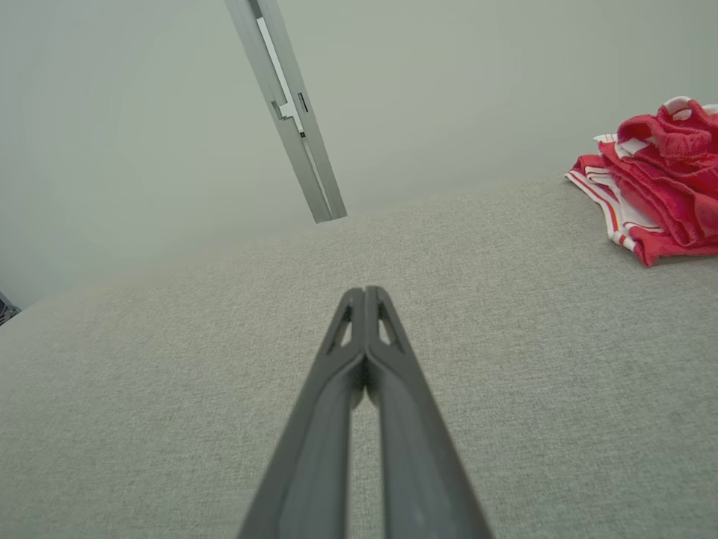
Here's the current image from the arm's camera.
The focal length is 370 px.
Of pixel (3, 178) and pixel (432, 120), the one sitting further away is pixel (3, 178).
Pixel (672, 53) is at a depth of sixty-one centimetres.
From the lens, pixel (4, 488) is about twenty-six centimetres away.
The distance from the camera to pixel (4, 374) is forty centimetres.
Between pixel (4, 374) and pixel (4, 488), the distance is twenty centimetres.
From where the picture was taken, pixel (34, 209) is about eighty-six centimetres away.
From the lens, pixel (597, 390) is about twenty centimetres away.
